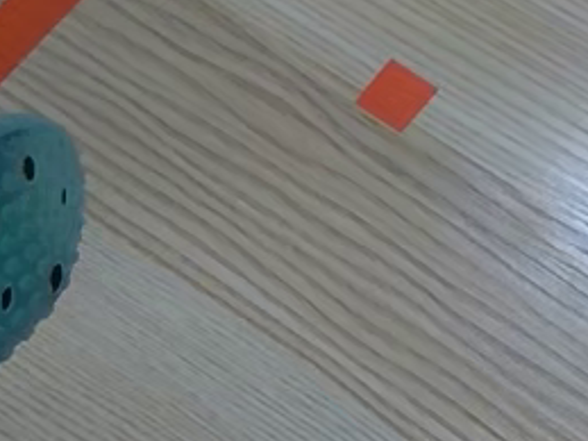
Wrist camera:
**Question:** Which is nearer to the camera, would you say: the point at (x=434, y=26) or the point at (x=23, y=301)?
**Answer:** point at (x=23, y=301)

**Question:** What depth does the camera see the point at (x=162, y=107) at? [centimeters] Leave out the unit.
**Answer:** 30.0

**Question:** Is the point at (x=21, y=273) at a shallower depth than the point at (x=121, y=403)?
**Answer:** yes

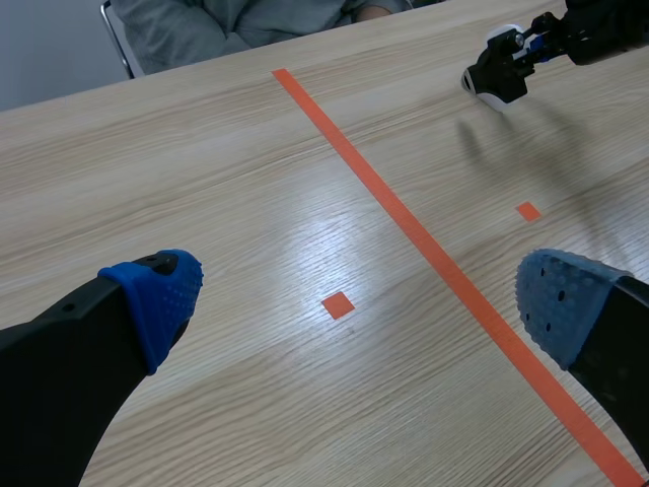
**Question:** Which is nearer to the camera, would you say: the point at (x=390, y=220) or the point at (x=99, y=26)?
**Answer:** point at (x=390, y=220)

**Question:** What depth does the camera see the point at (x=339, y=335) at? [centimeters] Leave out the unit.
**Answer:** 30.1

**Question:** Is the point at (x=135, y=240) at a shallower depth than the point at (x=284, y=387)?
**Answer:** no

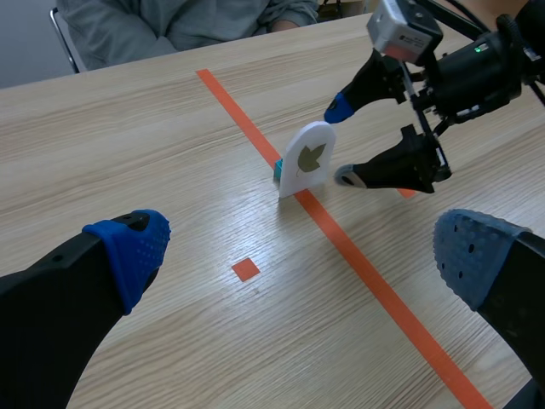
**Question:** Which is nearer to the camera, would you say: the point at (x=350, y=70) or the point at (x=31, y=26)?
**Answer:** point at (x=350, y=70)

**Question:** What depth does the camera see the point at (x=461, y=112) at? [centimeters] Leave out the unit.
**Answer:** 27.7

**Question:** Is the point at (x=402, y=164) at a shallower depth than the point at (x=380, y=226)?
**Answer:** yes

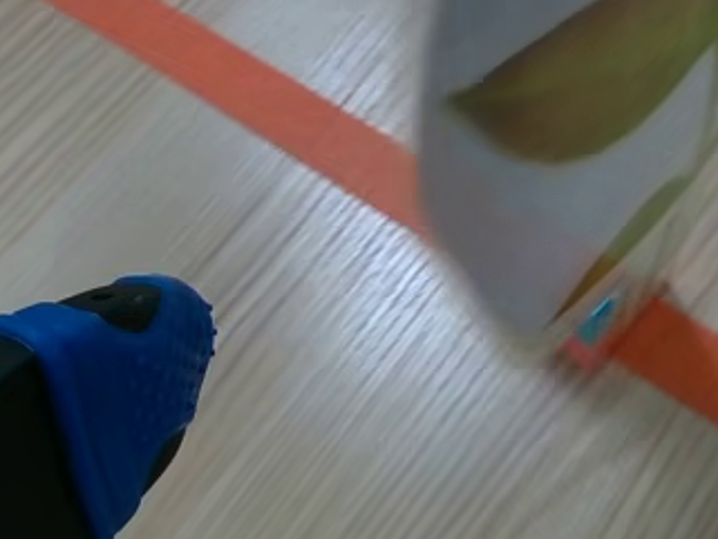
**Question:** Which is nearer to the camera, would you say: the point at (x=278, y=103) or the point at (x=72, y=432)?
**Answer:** point at (x=72, y=432)

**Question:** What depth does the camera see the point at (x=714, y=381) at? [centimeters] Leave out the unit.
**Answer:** 18.9

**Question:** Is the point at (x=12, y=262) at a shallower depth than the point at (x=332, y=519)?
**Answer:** no

